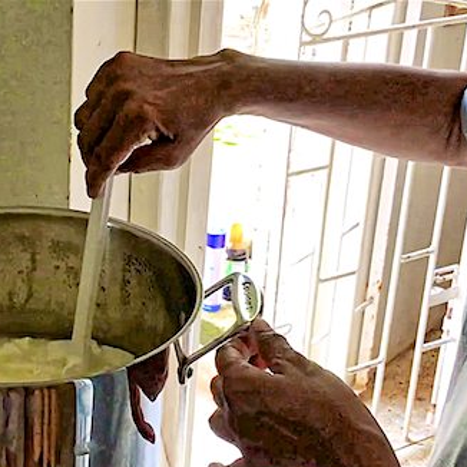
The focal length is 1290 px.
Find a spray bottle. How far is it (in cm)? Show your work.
Pixel: (214, 267)
Edge pixels: (211, 311), (217, 229)
Apparent size = √((217 - 211)² + (311 - 229)²) = 82 px
True size ≈ 17.2 cm
Distance from the camera = focal length × true size / apparent size = 1290 × 17.2 / 82 = 270.6 cm
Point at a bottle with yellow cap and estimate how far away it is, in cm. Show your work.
Pixel: (237, 255)
Edge pixels: (229, 300), (239, 224)
Apparent size = √((239 - 229)² + (300 - 224)²) = 77 px
True size ≈ 16.4 cm
Distance from the camera = focal length × true size / apparent size = 1290 × 16.4 / 77 = 274.8 cm
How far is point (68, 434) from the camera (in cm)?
118.9
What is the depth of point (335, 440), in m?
1.245
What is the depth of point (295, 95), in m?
1.450
